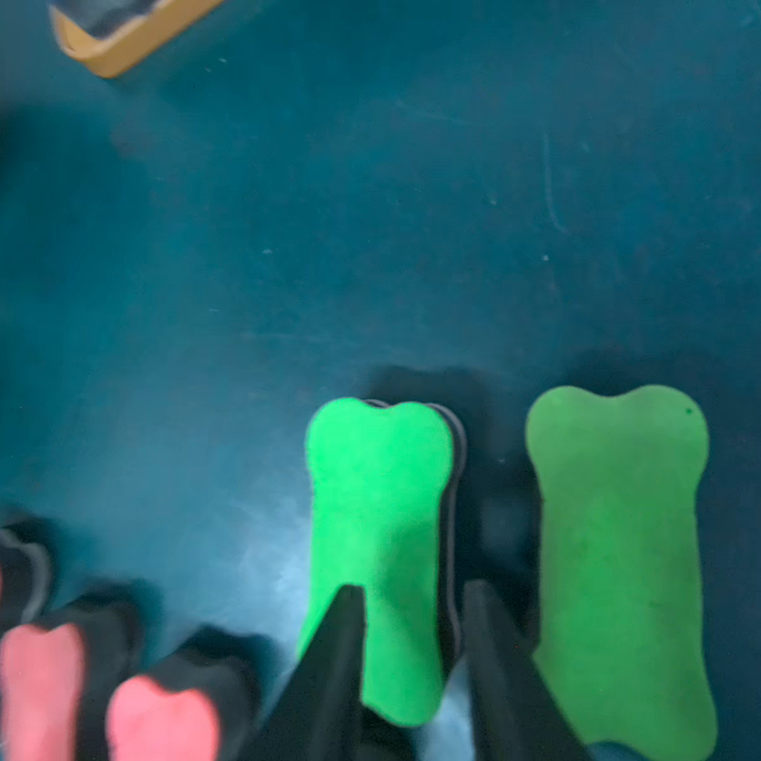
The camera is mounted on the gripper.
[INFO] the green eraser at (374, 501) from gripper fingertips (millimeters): 26
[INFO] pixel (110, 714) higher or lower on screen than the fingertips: lower
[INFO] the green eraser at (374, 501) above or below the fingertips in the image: above
